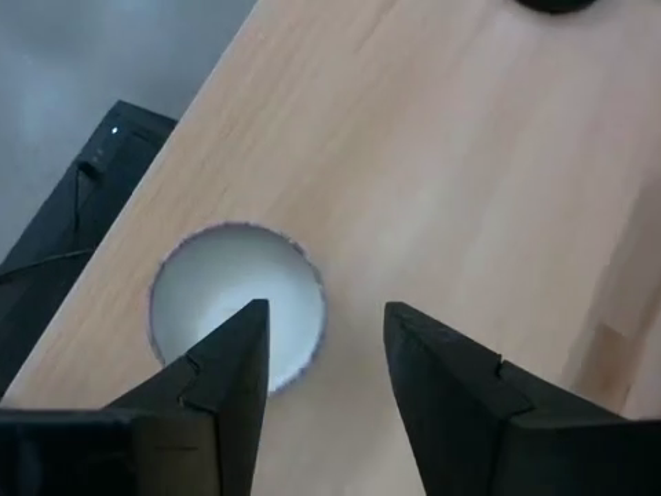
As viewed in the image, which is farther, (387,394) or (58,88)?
(58,88)

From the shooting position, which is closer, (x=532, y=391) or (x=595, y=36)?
(x=532, y=391)

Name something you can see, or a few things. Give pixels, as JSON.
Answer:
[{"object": "small white candle tin", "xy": [219, 281]}]

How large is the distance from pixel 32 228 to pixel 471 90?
2.170 feet

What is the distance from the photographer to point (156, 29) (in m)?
1.208

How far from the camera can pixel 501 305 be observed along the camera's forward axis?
19.9 cm

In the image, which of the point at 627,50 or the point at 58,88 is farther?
the point at 58,88

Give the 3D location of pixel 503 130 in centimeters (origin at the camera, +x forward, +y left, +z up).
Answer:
(21.1, -7.8, 5.3)

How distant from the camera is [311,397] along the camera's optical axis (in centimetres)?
17.7

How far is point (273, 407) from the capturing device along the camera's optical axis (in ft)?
0.568

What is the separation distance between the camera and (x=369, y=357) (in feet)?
0.603

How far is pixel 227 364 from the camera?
7.1 cm

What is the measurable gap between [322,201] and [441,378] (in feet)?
0.397

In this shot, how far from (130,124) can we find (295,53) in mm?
510

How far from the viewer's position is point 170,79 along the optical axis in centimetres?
119.7

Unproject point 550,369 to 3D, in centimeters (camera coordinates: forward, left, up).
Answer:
(20.0, -9.4, -5.3)

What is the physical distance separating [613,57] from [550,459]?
0.786 feet

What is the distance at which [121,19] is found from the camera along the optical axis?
119.1 cm
